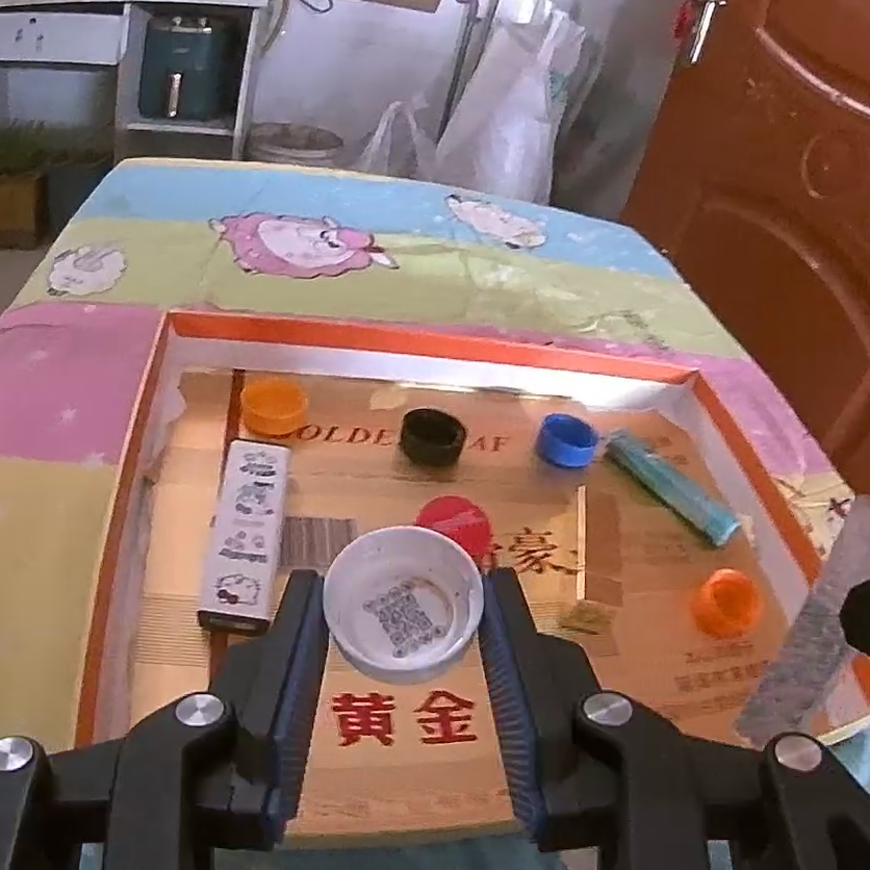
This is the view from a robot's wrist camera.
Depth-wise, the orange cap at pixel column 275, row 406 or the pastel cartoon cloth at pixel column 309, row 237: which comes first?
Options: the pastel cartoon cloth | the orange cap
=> the orange cap
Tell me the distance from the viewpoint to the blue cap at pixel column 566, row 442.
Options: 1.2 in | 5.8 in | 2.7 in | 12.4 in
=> 12.4 in
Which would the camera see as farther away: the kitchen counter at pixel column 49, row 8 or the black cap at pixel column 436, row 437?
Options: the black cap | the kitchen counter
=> the kitchen counter
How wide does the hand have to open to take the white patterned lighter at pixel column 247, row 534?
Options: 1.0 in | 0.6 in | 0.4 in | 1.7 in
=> 1.0 in
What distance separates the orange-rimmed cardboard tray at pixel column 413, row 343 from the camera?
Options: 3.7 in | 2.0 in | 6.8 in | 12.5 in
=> 12.5 in
